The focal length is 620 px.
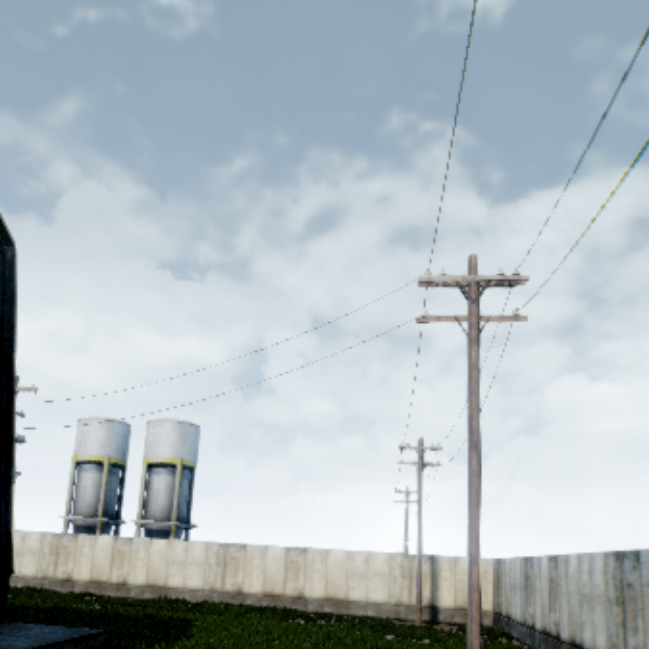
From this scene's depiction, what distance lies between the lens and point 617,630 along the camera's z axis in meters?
15.7

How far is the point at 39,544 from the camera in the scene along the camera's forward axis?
36.3 meters

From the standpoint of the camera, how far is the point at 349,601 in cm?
3357

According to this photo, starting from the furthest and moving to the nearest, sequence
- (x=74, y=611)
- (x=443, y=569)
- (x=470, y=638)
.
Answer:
(x=443, y=569) → (x=74, y=611) → (x=470, y=638)

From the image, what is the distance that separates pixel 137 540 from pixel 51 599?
794cm

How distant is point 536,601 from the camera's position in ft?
78.8

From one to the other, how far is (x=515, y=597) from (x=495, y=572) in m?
5.18

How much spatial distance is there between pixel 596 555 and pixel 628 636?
9.80 ft

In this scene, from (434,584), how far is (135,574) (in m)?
17.9

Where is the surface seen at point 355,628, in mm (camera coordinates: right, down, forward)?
(1244, 12320, 23325)

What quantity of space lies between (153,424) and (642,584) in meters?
36.7

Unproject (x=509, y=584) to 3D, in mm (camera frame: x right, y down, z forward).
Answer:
(9021, 12845, 29261)

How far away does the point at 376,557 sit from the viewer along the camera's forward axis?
34.4m

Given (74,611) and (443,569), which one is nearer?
(74,611)

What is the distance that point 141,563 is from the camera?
1392 inches

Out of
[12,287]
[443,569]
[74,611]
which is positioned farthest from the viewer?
[443,569]

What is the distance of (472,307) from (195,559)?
2793 centimetres

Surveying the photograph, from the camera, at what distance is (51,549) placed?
1422 inches

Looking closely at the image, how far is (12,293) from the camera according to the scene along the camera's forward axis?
18.1 metres

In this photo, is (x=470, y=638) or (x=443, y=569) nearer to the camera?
(x=470, y=638)

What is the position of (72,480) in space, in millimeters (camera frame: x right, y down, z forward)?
(-19113, 11842, 43850)

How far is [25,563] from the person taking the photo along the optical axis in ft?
118
